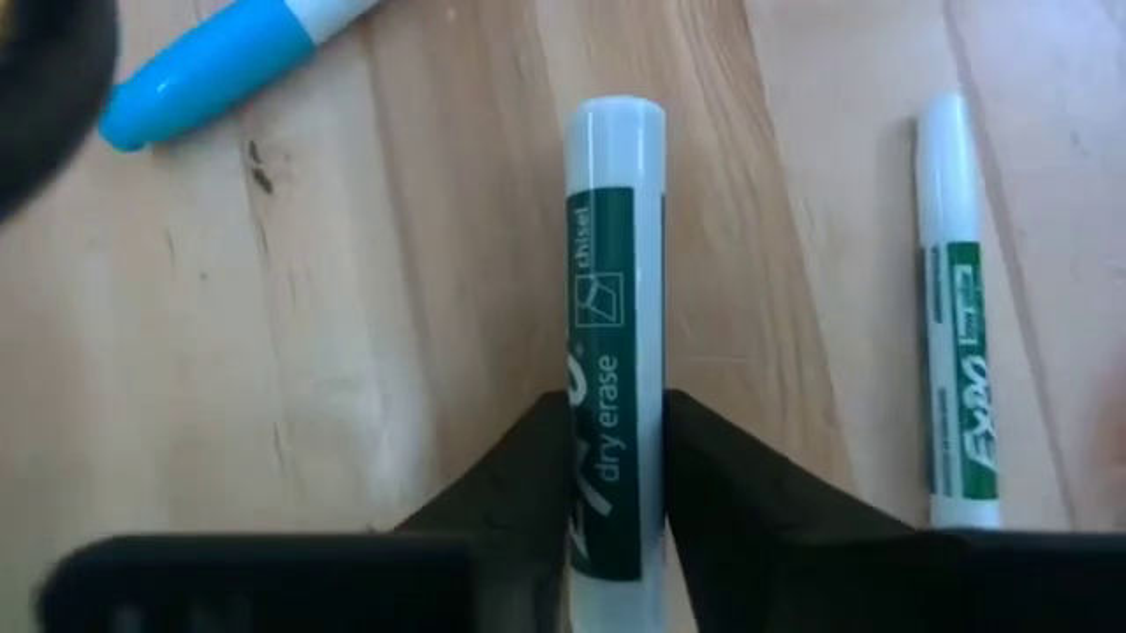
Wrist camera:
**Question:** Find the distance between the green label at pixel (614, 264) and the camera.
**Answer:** 8.6 cm

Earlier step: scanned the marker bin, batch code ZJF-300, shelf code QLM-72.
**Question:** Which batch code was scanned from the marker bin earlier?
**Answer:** ZJF-300

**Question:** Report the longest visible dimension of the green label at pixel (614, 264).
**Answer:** 5.9 cm

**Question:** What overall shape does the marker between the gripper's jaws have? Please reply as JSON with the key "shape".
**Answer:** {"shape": "cylinder"}

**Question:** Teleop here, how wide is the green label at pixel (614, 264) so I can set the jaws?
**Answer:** 1.0 cm

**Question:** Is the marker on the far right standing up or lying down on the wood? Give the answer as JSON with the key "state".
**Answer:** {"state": "lying down"}

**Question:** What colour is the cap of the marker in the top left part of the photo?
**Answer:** Bright blue

